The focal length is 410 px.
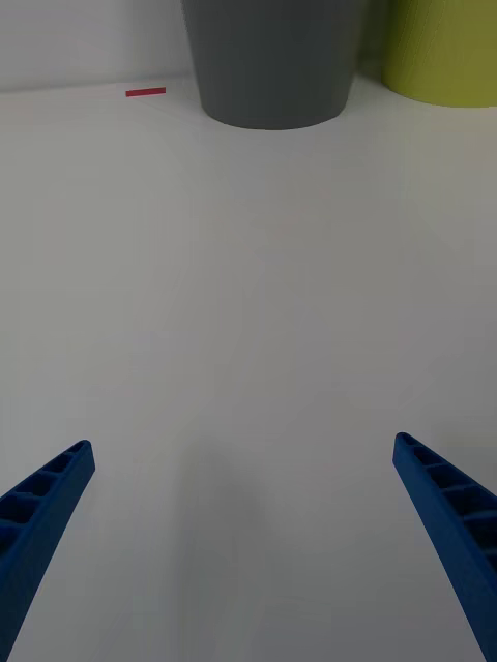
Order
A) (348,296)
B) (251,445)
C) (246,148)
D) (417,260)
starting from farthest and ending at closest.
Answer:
(246,148) > (417,260) > (348,296) > (251,445)

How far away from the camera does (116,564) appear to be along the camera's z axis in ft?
0.474

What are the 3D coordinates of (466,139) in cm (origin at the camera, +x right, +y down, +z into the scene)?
(19.7, -17.4, 36.1)

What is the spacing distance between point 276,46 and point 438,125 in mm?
169

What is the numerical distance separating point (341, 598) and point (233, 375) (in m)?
0.100

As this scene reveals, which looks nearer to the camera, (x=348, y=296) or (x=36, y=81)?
(x=348, y=296)

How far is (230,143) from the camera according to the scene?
1.209ft

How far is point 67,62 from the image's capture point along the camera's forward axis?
459 mm

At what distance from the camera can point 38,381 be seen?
7.84 inches

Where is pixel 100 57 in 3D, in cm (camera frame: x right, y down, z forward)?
(-16.7, -31.6, 46.0)

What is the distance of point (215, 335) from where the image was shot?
0.215 m

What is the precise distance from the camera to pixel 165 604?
13.6 cm

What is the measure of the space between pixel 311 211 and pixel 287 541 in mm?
220

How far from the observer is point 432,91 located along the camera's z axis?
0.408 metres

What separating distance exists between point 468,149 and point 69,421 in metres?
0.375

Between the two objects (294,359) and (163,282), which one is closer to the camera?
(294,359)

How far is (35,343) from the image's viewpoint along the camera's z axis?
0.706 feet
